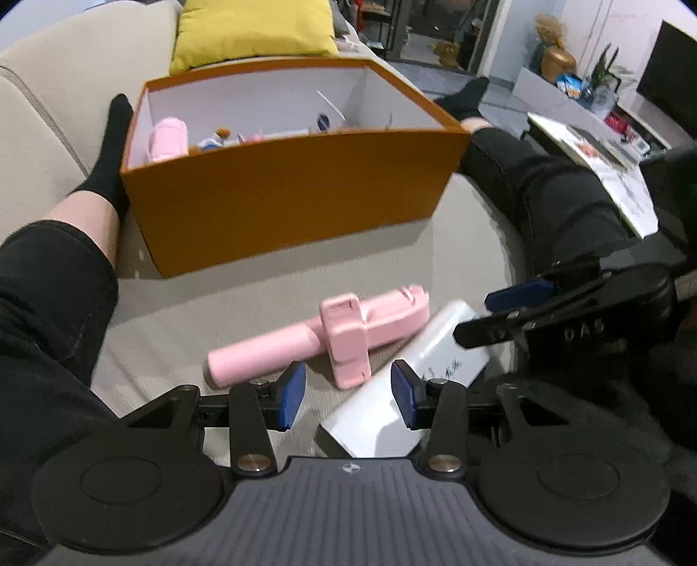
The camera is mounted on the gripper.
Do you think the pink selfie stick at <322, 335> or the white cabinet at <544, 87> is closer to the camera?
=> The pink selfie stick
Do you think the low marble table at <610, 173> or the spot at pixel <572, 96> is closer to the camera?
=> The low marble table at <610, 173>
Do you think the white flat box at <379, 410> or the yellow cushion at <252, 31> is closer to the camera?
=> The white flat box
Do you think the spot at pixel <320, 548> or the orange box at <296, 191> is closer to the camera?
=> The spot at pixel <320, 548>
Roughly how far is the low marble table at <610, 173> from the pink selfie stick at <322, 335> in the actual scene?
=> About 85.6 cm
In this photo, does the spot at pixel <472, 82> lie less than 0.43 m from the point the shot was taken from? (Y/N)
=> N
